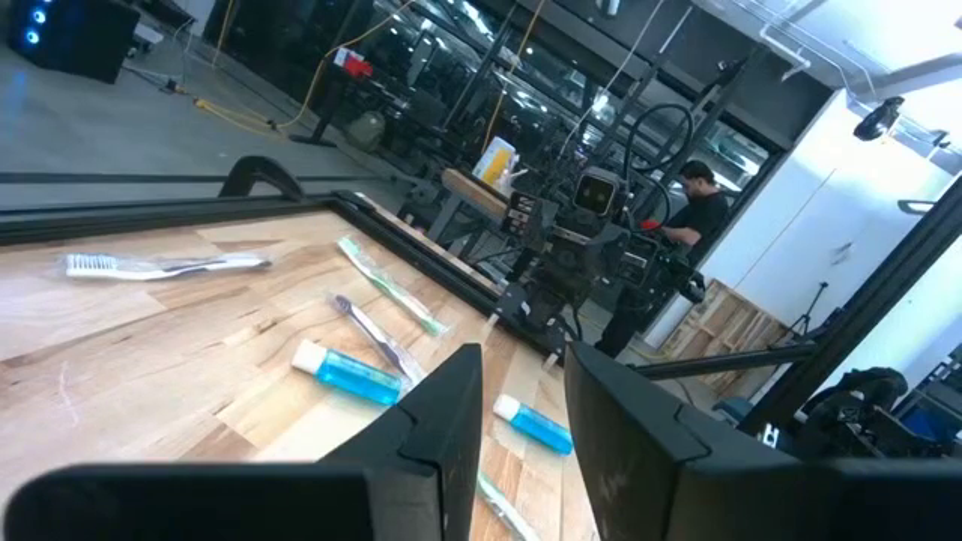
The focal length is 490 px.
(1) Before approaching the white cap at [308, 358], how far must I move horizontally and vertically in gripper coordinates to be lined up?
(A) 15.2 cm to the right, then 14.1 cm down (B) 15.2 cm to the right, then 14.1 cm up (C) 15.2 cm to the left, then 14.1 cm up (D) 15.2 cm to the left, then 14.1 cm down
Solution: D
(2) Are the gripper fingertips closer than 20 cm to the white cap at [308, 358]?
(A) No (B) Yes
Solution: A
